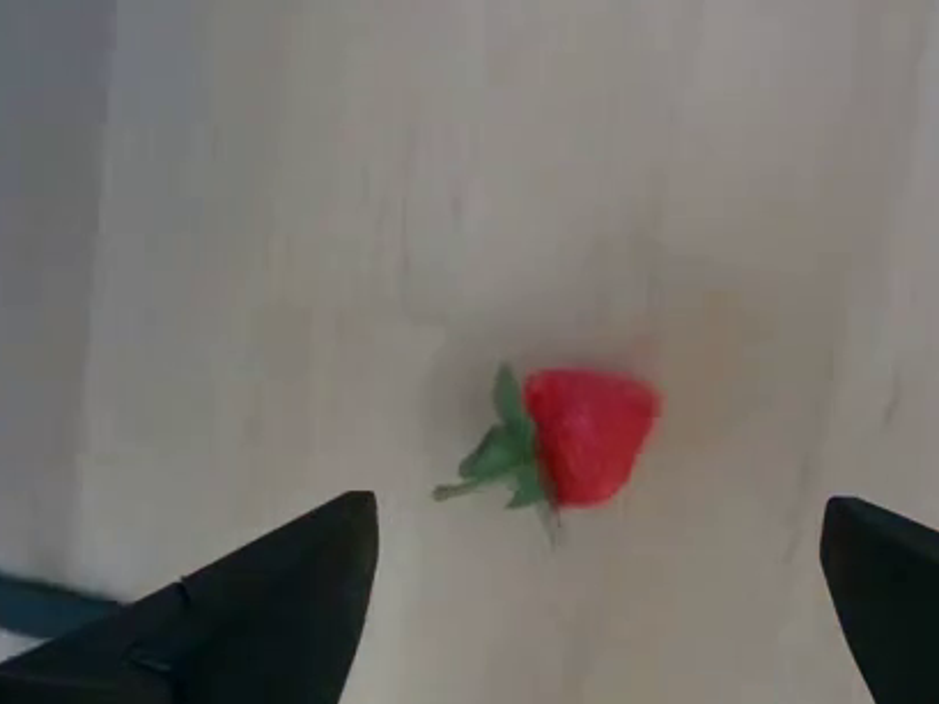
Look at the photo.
Q1. Is the red strawberry at <579, 439> beyond where the jaws end up after a 12 centimetres advance along their pointing direction? (Y/N)
A1. N.

